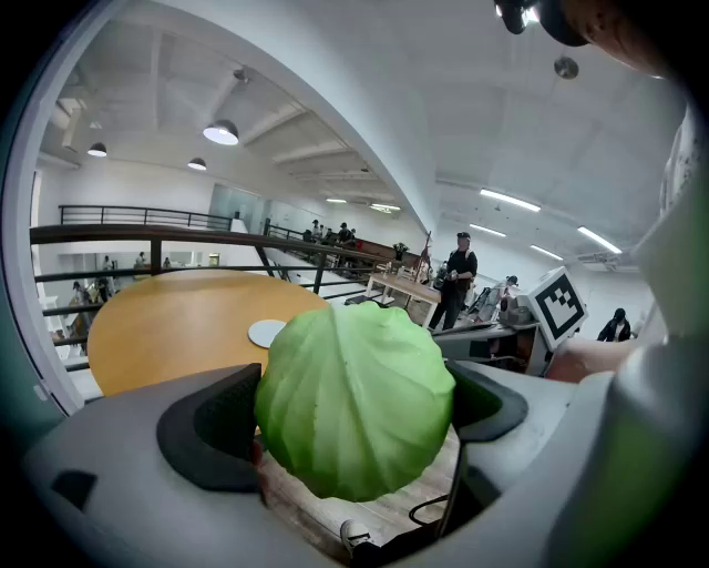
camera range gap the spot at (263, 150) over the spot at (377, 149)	3.2 m
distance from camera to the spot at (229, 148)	4.1 m
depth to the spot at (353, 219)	7.7 m
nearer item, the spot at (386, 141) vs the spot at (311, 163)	The spot at (386, 141)
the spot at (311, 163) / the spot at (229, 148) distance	3.1 m
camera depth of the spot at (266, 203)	6.7 m
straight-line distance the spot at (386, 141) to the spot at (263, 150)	5.9 m
